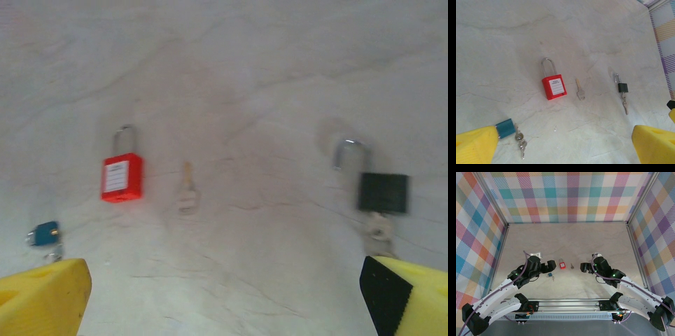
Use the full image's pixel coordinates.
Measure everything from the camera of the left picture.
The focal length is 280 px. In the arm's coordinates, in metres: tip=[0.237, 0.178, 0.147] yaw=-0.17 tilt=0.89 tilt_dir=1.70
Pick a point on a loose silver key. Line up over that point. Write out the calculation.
Loose silver key: pixel (186, 193)
Spot straight below the gripper: (285, 276)
Error right in the picture ≈ -0.087 m
Error up in the picture ≈ 0.077 m
Picture right, in the arm's axes = (cos(yaw), sin(yaw)) = (cos(-0.17), sin(-0.17)) = (0.986, -0.169)
Picture up, in the arm's axes = (-sin(yaw), cos(yaw)) = (0.169, 0.986)
Move = error right × picture right + error up × picture up = -0.087 × (0.986, -0.169) + 0.077 × (0.169, 0.986) = (-0.073, 0.091) m
Goal = tip + move = (0.237, 0.178) + (-0.073, 0.091) = (0.164, 0.269) m
Distance to move = √((-0.073)² + 0.091²) = 0.117 m
Lined up already (within 0.02 m)? 0.117 ≥ 0.02, so no
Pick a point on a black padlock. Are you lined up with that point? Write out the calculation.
Black padlock: pixel (383, 193)
Spot straight below the gripper: (285, 276)
Error right in the picture ≈ 0.077 m
Error up in the picture ≈ 0.055 m
Picture right, in the arm's axes = (cos(yaw), sin(yaw)) = (cos(-0.17), sin(-0.17)) = (0.986, -0.169)
Picture up, in the arm's axes = (-sin(yaw), cos(yaw)) = (0.169, 0.986)
Move = error right × picture right + error up × picture up = 0.077 × (0.986, -0.169) + 0.055 × (0.169, 0.986) = (0.085, 0.041) m
Goal = tip + move = (0.237, 0.178) + (0.085, 0.041) = (0.322, 0.219) m
Distance to move = √(0.085² + 0.041²) = 0.094 m
Lined up (within 0.02 m)? 0.094 ≥ 0.02, so no
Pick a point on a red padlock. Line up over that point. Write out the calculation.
Red padlock: pixel (123, 176)
Spot straight below the gripper: (285, 276)
Error right in the picture ≈ -0.150 m
Error up in the picture ≈ 0.096 m
Picture right, in the arm's axes = (cos(yaw), sin(yaw)) = (cos(-0.17), sin(-0.17)) = (0.986, -0.169)
Picture up, in the arm's axes = (-sin(yaw), cos(yaw)) = (0.169, 0.986)
Move = error right × picture right + error up × picture up = -0.150 × (0.986, -0.169) + 0.096 × (0.169, 0.986) = (-0.132, 0.120) m
Goal = tip + move = (0.237, 0.178) + (-0.132, 0.120) = (0.105, 0.298) m
Distance to move = √((-0.132)² + 0.120²) = 0.178 m
Lined up already (within 0.02 m)? 0.178 ≥ 0.02, so no
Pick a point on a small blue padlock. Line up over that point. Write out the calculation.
Small blue padlock: pixel (44, 233)
Spot straight below the gripper: (285, 276)
Error right in the picture ≈ -0.260 m
Error up in the picture ≈ 0.047 m
Picture right, in the arm's axes = (cos(yaw), sin(yaw)) = (cos(-0.17), sin(-0.17)) = (0.986, -0.169)
Picture up, in the arm's axes = (-sin(yaw), cos(yaw)) = (0.169, 0.986)
Move = error right × picture right + error up × picture up = -0.260 × (0.986, -0.169) + 0.047 × (0.169, 0.986) = (-0.248, 0.090) m
Goal = tip + move = (0.237, 0.178) + (-0.248, 0.090) = (-0.011, 0.268) m
Distance to move = √((-0.248)² + 0.090²) = 0.264 m
Lined up already (within 0.02 m)? 0.264 ≥ 0.02, so no
